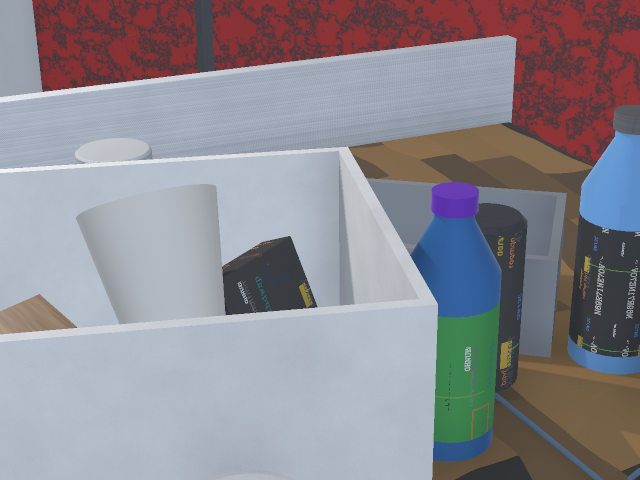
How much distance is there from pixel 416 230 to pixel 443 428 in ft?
0.989

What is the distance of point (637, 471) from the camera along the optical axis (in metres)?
0.744

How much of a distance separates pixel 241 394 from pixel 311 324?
2.13 inches

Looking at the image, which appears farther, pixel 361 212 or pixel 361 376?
pixel 361 212

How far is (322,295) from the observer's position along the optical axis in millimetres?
873

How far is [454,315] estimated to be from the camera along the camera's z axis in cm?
71.9

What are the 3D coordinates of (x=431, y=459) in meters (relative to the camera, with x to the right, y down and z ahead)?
(0.063, 0.124, 0.641)

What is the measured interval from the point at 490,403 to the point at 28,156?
2.148ft

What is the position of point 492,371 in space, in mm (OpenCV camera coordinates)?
(114, 87, 752)

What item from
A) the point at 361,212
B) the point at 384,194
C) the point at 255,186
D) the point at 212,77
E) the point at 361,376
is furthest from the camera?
the point at 212,77

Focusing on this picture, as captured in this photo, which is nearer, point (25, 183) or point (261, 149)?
point (25, 183)

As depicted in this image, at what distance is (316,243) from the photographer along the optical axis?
0.855 m

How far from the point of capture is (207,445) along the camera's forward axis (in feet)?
2.013

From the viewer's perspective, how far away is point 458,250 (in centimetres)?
71.4

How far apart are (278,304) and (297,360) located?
16.4cm

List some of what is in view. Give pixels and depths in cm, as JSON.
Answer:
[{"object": "cup", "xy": [158, 253], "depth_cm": 66.7}]

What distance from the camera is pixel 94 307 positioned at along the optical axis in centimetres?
84.6

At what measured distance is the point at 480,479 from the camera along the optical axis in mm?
744
